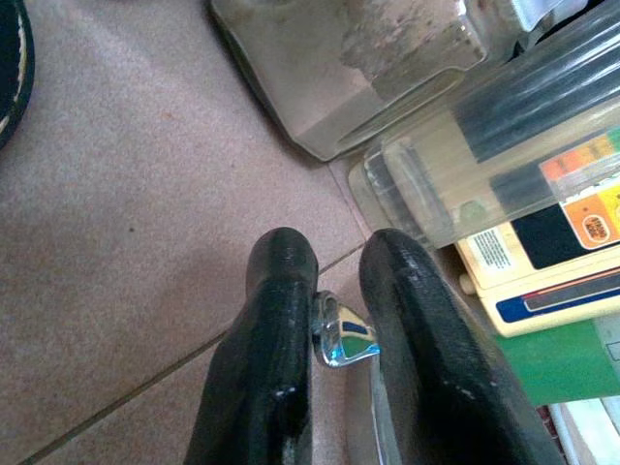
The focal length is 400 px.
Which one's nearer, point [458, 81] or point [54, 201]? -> The closer one is point [54, 201].
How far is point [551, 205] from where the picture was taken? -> Its depth is about 25.9 centimeters.
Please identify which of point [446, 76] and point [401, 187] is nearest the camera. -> It looks like point [446, 76] is nearer.
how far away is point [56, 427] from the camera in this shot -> About 9.5 centimeters.
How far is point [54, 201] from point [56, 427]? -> approx 6.2 centimeters
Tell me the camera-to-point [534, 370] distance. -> It's about 28.8 centimeters away.
